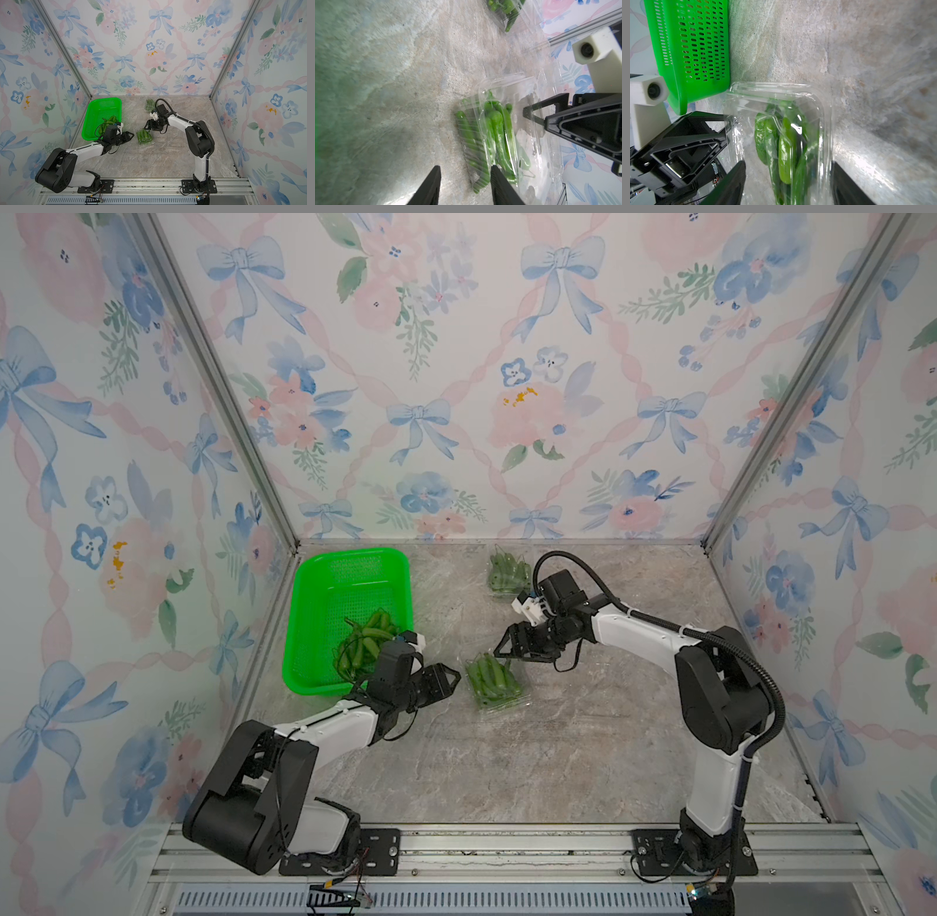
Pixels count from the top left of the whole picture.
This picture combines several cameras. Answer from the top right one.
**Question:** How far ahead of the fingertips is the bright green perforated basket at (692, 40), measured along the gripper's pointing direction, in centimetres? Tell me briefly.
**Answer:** Close to 14.5 cm.

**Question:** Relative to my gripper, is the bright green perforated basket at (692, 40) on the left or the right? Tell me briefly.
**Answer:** Looks like left.

